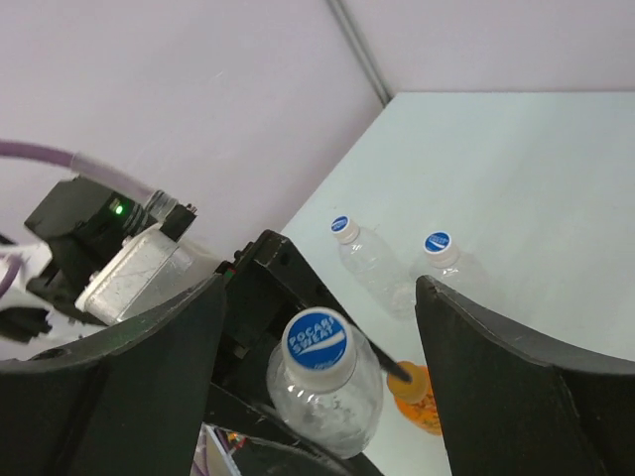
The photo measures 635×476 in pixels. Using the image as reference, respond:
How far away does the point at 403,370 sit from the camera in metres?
0.252

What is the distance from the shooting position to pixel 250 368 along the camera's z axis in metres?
0.237

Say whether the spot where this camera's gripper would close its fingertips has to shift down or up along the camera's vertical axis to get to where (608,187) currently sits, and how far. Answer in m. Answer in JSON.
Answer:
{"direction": "up", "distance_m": 0.091}

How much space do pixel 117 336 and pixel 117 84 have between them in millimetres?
742

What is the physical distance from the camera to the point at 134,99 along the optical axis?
0.709m

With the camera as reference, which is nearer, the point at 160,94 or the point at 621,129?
the point at 621,129

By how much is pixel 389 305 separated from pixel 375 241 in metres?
0.134

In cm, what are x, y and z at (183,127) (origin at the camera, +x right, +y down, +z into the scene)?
(-27.8, -22.6, 77.3)

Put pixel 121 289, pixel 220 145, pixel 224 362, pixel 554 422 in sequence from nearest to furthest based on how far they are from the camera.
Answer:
pixel 554 422 → pixel 121 289 → pixel 224 362 → pixel 220 145

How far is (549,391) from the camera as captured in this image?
0.061m

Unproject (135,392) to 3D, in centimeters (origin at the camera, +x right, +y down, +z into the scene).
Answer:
(-3.8, 3.1, 7.9)

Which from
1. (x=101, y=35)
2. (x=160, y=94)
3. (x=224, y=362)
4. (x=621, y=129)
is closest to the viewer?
(x=224, y=362)

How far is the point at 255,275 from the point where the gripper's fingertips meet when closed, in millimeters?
78

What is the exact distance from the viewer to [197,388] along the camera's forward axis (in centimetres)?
11.7

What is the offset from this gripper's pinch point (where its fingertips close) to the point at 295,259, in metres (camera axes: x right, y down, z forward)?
(-0.014, -0.006, 0.070)

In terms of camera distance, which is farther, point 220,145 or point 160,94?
point 220,145

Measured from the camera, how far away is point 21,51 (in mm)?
599

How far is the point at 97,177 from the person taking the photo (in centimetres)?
17.2

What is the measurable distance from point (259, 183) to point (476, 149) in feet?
1.563

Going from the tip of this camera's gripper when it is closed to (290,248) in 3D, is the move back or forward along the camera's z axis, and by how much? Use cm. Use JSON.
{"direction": "forward", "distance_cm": 6.6}

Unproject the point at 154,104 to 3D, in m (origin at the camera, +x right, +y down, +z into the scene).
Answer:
(-0.318, -0.258, 0.731)

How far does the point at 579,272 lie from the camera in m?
0.495

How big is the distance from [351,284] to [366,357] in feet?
1.644

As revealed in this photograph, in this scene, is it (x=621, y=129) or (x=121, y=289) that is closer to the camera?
(x=121, y=289)

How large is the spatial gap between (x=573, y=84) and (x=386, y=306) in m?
0.519

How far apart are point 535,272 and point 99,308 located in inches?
21.04

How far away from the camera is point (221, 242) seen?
89.8 centimetres
